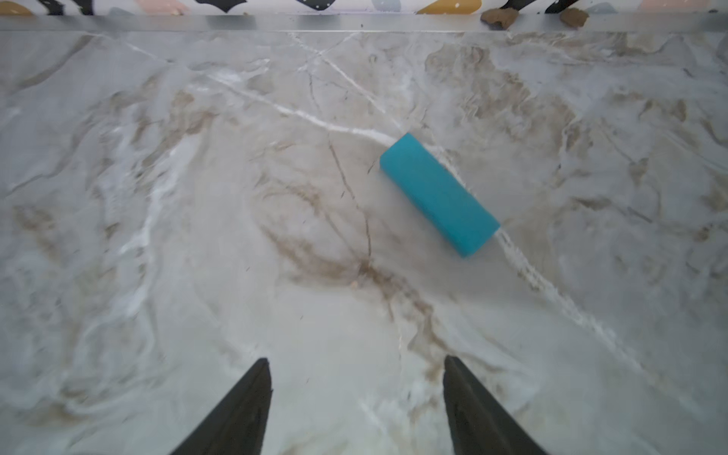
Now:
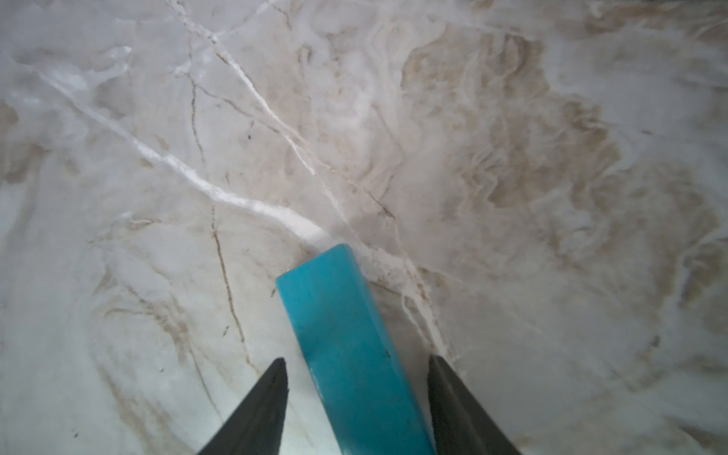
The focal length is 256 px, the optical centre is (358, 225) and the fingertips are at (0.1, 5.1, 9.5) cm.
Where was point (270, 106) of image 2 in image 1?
[356, 83]
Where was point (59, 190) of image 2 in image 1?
[225, 134]
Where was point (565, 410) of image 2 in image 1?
[525, 202]
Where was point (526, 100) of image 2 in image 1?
[485, 72]
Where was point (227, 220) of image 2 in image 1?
[337, 139]
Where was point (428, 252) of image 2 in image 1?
[449, 142]
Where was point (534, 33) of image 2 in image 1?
[484, 46]
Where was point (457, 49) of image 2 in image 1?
[450, 53]
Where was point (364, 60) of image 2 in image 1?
[405, 60]
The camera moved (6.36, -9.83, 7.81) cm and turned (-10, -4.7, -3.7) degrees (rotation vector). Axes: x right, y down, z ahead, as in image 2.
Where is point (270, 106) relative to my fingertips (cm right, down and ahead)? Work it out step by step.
In image 1: (356, 83)
Lens distortion: small
Corrected for the turn = (356, 83) rotated by (10, 4.7, 3.7) degrees = (390, 18)
Parallax in x = 390 - 270 = 120 px
Pixels from centre = 390 - 358 = 32 px
Depth = (focal length * move right - pixels from centre * move ahead) / parallax = (256 * 6.36 - 32 * 7.81) / 120 = (1628.16 - 249.92) / 120 = 1378.24 / 120 = 11.5 cm
Right of the camera ≈ -4.0 cm
Down from the camera ≈ -5.0 cm
From the fingertips = (right, down, depth) - fingertips = (-4.0, -5.0, 11.5) - (0.1, 5.1, 9.5) = (-4.1, -10.1, 2.0) cm
Between the fingers? no
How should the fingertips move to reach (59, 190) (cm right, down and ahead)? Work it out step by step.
In image 1: (225, 134)
Lens distortion: small
Corrected for the turn = (225, 134) rotated by (10, 4.7, 3.7) degrees = (249, 76)
Parallax in x = 249 - 59 = 190 px
Pixels from centre = 249 - 358 = -109 px
Depth = (focal length * move right - pixels from centre * move ahead) / parallax = (256 * 6.36 - (-109) * 7.81) / 190 = (1628.16 - (-851.29)) / 190 = 2479.45 / 190 = 13.0 cm
Right of the camera = (x - centre x) * depth / focal length = (59 - 358) * 13.0 / 256 = -15.2 cm
Down from the camera = (y - centre y) * depth / focal length = (190 - 225) * 13.0 / 256 = -1.8 cm
From the fingertips = (right, down, depth) - fingertips = (-15.2, -1.8, 13.0) - (0.1, 5.1, 9.5) = (-15.3, -6.9, 3.5) cm
Between the fingers? no
